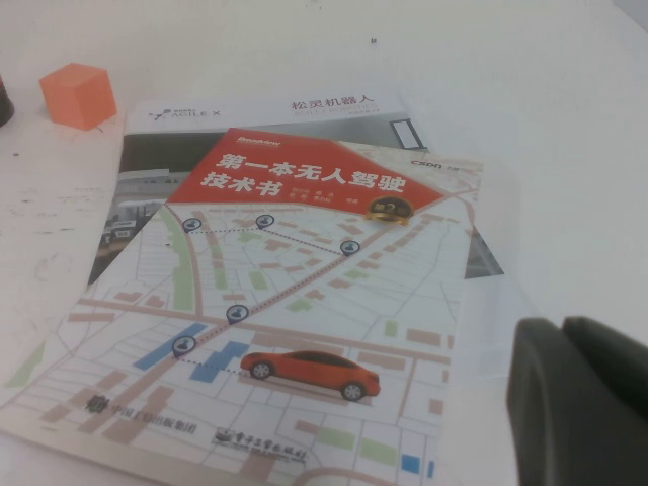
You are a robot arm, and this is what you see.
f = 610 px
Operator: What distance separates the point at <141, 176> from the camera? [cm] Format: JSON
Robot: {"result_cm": 43}
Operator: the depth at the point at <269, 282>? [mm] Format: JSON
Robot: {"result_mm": 313}
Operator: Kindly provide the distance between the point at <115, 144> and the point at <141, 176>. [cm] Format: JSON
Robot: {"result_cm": 6}
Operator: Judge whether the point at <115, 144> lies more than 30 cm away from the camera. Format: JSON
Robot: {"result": true}
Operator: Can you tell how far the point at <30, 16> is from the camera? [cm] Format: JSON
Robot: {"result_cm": 70}
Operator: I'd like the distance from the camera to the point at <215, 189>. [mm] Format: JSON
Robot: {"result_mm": 382}
